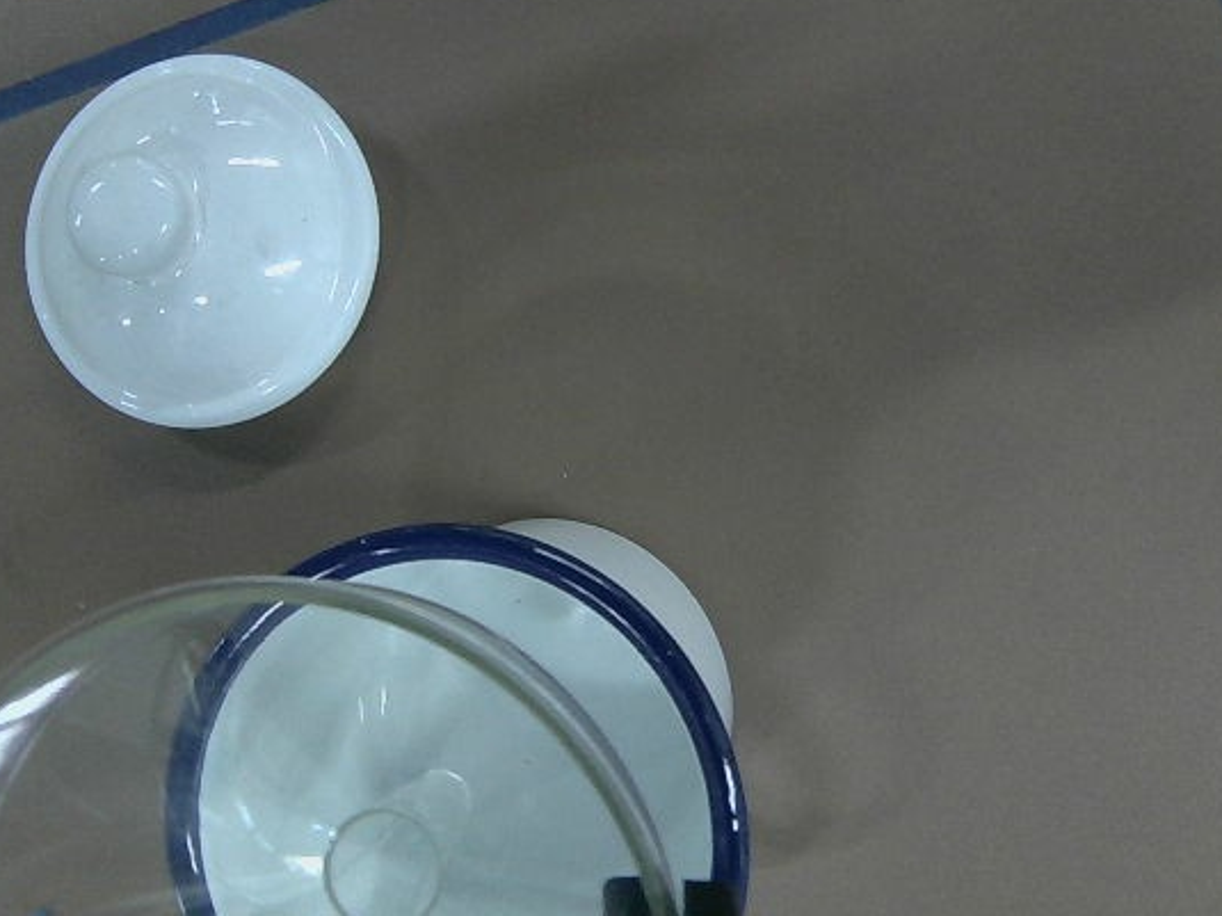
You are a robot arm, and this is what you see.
Q: Before I do anything, I need to know how wide the round white knobbed lid is.
A. 3.7 inches
B. 9.0 inches
C. 14.0 inches
D. 5.8 inches
A: A.
